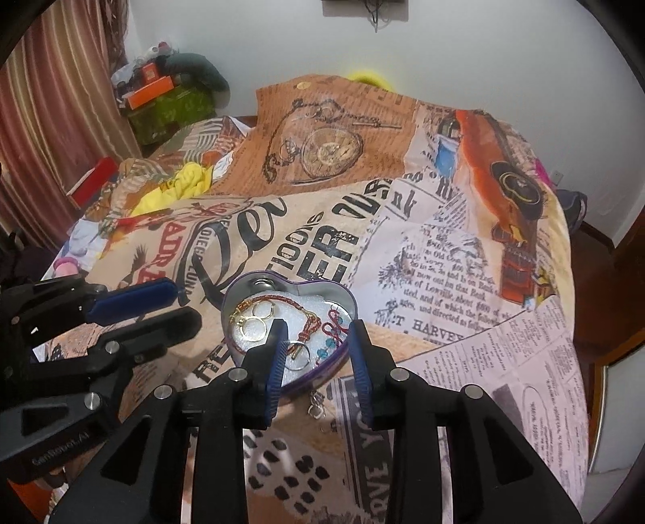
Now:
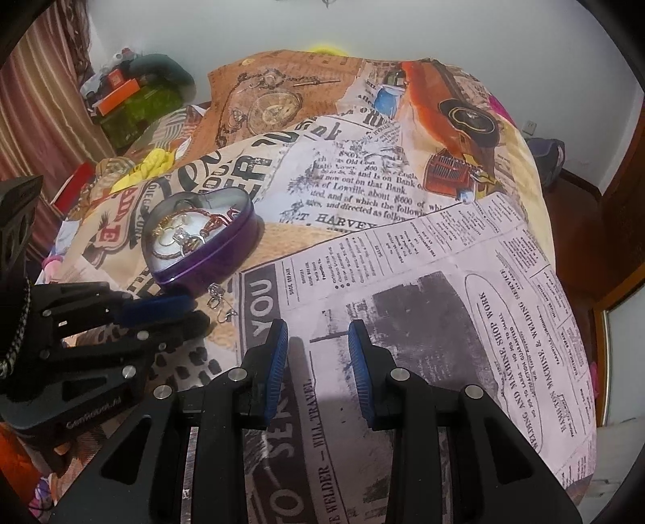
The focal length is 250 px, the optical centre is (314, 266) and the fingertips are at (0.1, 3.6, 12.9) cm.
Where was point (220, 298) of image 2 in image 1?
[320, 405]
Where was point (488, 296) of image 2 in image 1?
[536, 404]
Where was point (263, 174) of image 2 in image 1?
[349, 253]
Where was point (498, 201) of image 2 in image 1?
[551, 307]
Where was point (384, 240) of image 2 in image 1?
[469, 354]
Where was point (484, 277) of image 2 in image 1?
[535, 389]
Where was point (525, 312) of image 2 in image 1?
[556, 414]
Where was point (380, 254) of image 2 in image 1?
[467, 369]
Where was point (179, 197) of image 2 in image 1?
[259, 275]
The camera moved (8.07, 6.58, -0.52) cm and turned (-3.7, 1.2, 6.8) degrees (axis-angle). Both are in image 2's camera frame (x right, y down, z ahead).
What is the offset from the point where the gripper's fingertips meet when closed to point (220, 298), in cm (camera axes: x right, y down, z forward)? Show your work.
In image 1: (320, 405)
Lens distortion: too large to triangulate
Estimated depth ≈ 17.0 cm
Right of the camera ≈ -6.8 cm
Down from the camera ≈ 2.3 cm
From the fingertips = (right, down, depth) − fingertips = (-6.8, 2.3, 17.0) − (0.1, 3.6, 12.9) = (-6.9, -1.3, 4.1) cm
Between the fingers? no
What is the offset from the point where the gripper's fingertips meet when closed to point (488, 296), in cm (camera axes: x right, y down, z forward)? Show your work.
In image 1: (536, 404)
Lens distortion: too large to triangulate
Estimated depth ≈ 13.7 cm
Right of the camera ≈ 11.7 cm
Down from the camera ≈ 2.0 cm
From the fingertips = (right, down, depth) − fingertips = (11.7, 2.0, 13.7) − (0.1, 3.6, 12.9) = (11.6, -1.6, 0.8) cm
Between the fingers? no
